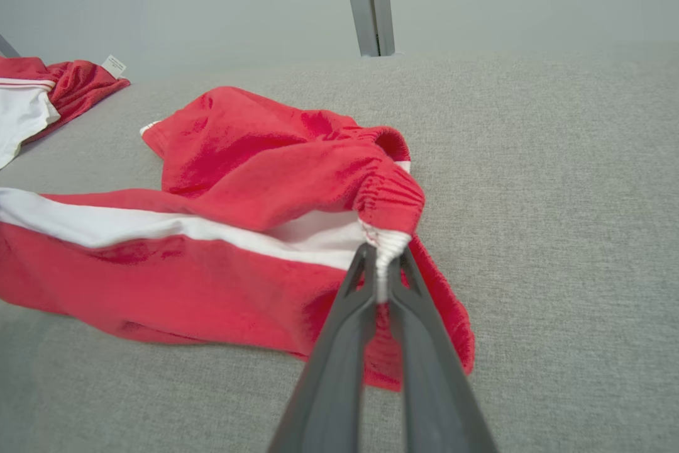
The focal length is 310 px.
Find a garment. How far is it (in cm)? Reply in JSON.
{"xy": [207, 260], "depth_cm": 16.1}
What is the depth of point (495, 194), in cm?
20.9
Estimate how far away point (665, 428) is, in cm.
13.0
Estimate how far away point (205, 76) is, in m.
0.42
